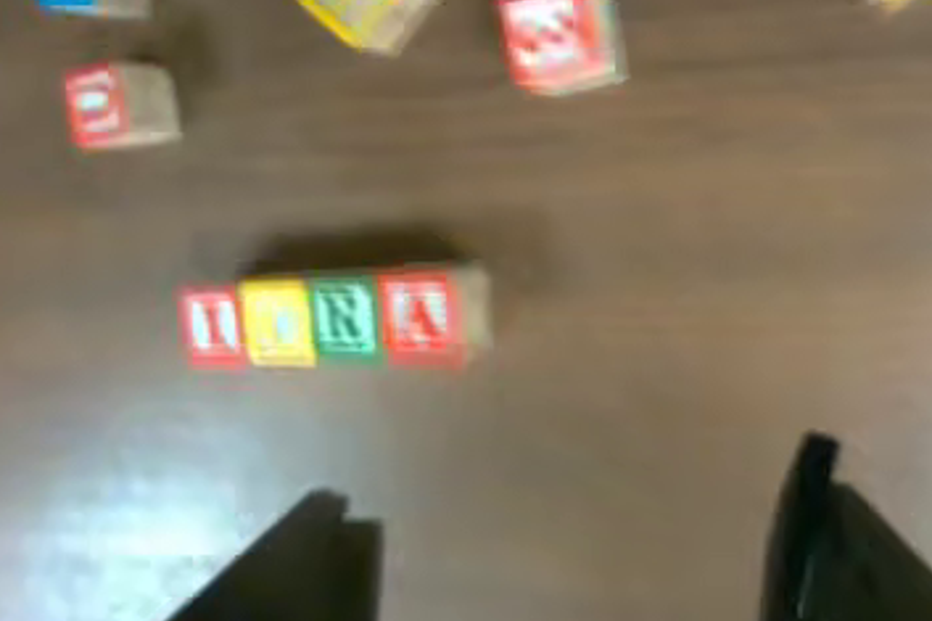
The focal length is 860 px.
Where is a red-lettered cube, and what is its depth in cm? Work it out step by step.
Pixel: (209, 321)
Opposite edges: (206, 290), (218, 368)
Size in pixels = sqrt((218 - 206)^2 + (368 - 290)^2) = 79 px
Actual size: about 3.2 cm
Depth = focal length * actual size / size in pixels = 860 * 3.2 / 79 = 34.8 cm
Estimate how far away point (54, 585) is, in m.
0.428
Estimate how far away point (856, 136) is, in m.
0.282
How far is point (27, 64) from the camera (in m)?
0.398
